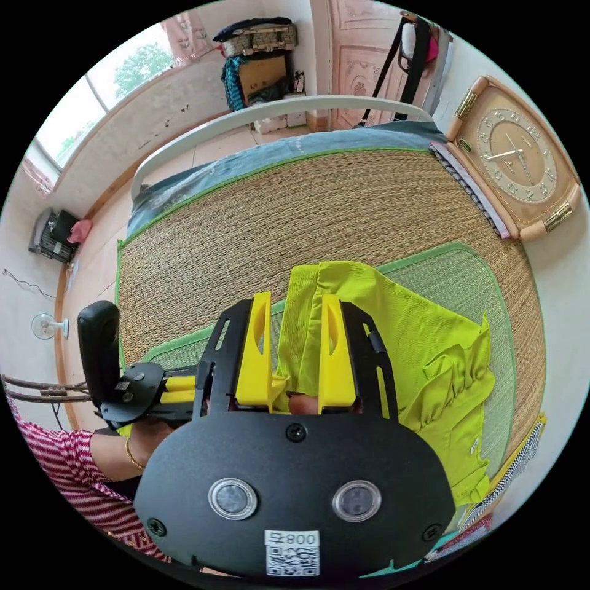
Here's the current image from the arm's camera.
Check: the surface at x=440, y=345 nearer than 43 cm to camera?
Yes.
How far do you reckon the surface at x=228, y=301 is from the surface at x=440, y=345?
28.6 cm.
the surface at x=229, y=191 further from lens than the surface at x=424, y=332
Yes.
Of the surface at x=228, y=301 and the surface at x=286, y=437, which is a longer way from the camera?
The surface at x=228, y=301.
How far into the scene is the surface at x=189, y=227, counting from the camera?
25.1 cm.
what depth is the surface at x=311, y=176 at
25.1 cm.
